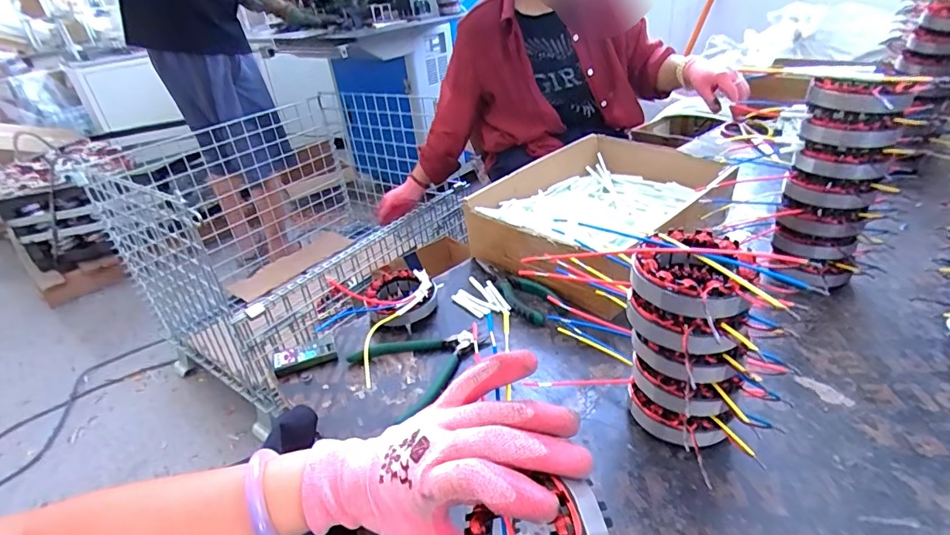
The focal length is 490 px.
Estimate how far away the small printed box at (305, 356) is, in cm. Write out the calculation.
Edges: (272, 367), (336, 347)
Physical size across the view ~ 7.4 cm
Apparent size = sqrt((336 - 272)**2 + (367 - 347)**2) = 67 px
Distance = focal length * physical size / apparent size = 490 * 7.4 / 67 = 54.1 cm
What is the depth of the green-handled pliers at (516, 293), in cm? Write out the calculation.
Edges: (472, 259), (560, 312)
Physical size across the view ~ 13.2 cm
Apparent size = sqrt((560 - 472)**2 + (312 - 259)**2) = 103 px
Distance = focal length * physical size / apparent size = 490 * 13.2 / 103 = 62.8 cm
